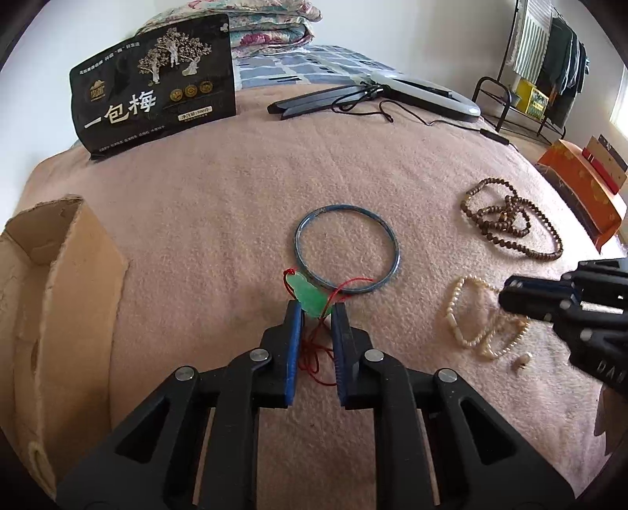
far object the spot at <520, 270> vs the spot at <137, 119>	spot at <137, 119>
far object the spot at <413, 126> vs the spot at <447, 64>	spot at <447, 64>
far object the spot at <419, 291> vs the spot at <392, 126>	spot at <392, 126>
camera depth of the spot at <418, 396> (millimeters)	63
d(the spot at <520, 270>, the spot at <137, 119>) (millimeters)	439
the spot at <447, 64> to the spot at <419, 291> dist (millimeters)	1985
